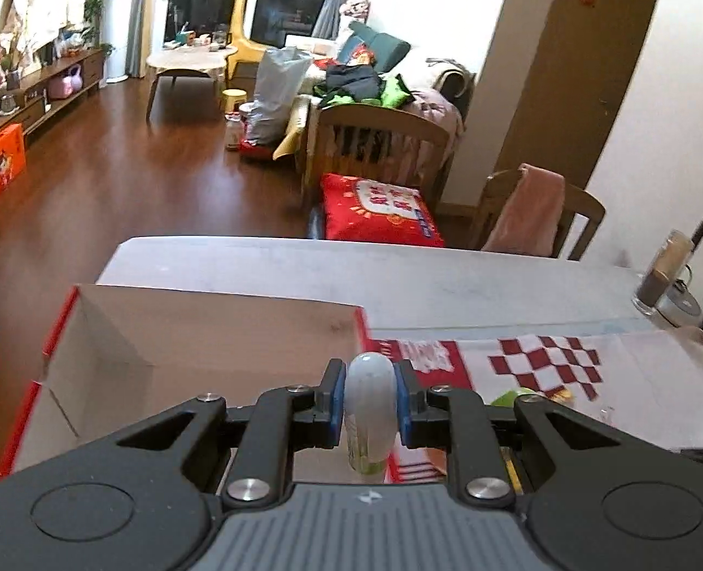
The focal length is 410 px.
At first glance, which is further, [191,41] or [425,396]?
[191,41]

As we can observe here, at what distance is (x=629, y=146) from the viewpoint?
103.9 cm

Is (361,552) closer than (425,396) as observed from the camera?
Yes

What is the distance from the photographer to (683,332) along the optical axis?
647mm

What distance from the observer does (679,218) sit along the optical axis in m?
0.88

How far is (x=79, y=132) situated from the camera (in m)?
2.49

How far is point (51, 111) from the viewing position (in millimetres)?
2354

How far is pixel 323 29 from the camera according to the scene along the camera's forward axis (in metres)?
4.03

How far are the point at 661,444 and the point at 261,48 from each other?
14.865 feet

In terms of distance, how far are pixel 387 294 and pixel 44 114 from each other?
3.22 m

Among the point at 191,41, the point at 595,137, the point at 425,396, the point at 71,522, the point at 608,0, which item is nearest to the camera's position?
the point at 71,522

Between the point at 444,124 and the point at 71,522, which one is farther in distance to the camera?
the point at 444,124

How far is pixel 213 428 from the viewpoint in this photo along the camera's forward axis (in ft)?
0.29

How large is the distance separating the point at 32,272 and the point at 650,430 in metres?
2.07

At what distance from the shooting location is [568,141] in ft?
7.41

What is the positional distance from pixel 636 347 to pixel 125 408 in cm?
76.3

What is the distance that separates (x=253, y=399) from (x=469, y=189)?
88.65 inches

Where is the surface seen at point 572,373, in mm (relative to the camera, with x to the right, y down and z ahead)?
(306, 125, 502)

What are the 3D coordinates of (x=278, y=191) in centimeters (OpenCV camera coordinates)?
(-41.8, -53.4, 227.6)

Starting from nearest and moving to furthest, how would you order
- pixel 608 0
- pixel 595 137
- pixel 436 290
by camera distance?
pixel 436 290, pixel 608 0, pixel 595 137

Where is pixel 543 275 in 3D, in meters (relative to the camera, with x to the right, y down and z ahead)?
(0.358, -0.017, 0.706)

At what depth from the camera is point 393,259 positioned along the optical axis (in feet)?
2.12

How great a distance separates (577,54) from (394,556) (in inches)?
104.62
